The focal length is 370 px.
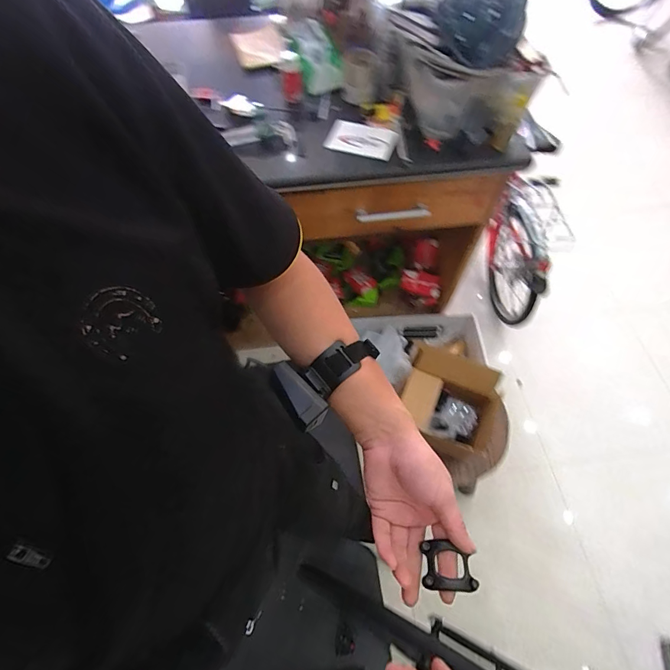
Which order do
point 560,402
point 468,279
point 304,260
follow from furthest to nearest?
point 468,279 → point 560,402 → point 304,260

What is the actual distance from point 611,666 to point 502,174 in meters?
1.451

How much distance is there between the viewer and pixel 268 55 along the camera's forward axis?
1.002 meters

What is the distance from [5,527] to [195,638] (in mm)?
300

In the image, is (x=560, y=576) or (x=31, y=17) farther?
(x=560, y=576)

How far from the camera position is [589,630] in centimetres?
117.7

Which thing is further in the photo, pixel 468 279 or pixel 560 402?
pixel 468 279

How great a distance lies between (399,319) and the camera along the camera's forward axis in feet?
5.103

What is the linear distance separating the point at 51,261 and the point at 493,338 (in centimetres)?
179.6

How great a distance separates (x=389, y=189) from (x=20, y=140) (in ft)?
2.876

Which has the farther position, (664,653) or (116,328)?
(664,653)

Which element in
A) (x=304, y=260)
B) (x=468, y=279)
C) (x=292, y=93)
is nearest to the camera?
(x=304, y=260)

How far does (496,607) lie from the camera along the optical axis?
1115 millimetres

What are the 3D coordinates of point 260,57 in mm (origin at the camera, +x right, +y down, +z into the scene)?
(-210, -778, 1039)

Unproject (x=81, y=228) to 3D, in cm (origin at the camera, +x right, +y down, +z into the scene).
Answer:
(-11.1, -4.7, 16.2)

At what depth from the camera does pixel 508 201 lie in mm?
1466

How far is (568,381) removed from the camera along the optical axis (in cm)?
160.6

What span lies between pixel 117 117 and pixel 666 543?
1803 mm

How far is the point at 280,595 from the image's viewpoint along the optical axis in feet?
3.922

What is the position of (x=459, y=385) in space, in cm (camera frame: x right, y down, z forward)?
(34.3, 13.9, 101.6)

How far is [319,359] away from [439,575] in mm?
228

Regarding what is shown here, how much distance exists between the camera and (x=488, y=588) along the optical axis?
3.744 ft

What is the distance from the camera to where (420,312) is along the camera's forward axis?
1501mm
